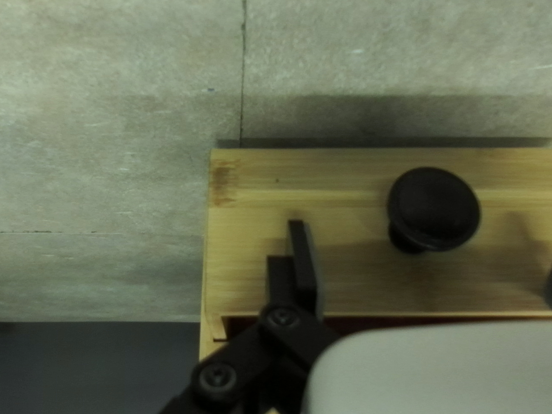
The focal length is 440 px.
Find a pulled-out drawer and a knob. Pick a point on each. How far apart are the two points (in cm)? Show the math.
Pulled-out drawer: pixel (345, 182), depth ≈ 17.6 cm
Knob: pixel (437, 206), depth ≈ 15.9 cm
Difference in the image plane ≈ 3.1 cm
Depth difference = 17.6 - 15.9 = 1.7 cm
Total distance = √(difference in the image plane² + depth difference²) = √(3.1² + 1.7²) = 3.5 cm
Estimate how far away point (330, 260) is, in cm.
16.4
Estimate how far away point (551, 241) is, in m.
0.168
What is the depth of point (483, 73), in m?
0.158
